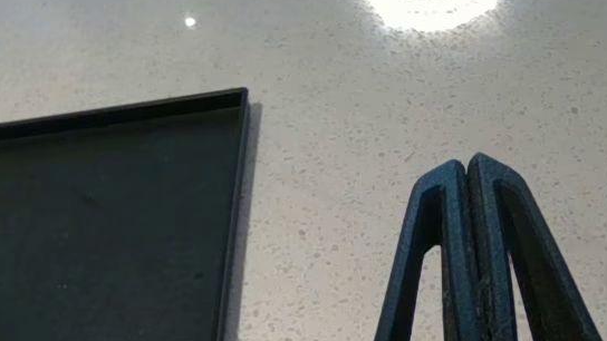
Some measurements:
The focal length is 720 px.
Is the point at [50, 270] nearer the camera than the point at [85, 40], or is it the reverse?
The point at [50, 270].
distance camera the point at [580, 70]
490 millimeters.
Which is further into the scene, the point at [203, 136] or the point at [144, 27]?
The point at [144, 27].
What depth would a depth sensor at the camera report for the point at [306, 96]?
536 millimeters.
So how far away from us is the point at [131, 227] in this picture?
475 millimeters.
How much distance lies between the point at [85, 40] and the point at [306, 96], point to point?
229 millimeters.
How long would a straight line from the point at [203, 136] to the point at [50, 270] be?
134 millimeters.
